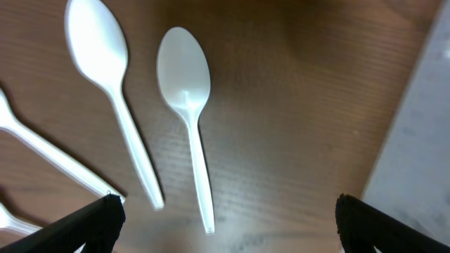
Left of the end effector or right of it, where's the white spoon located at (53,154)? Answer: Left.
How much does the wrist need to advance for the fingertips to be even with the white spoon located at (53,154) (cm)? Answer: 8.2 cm.
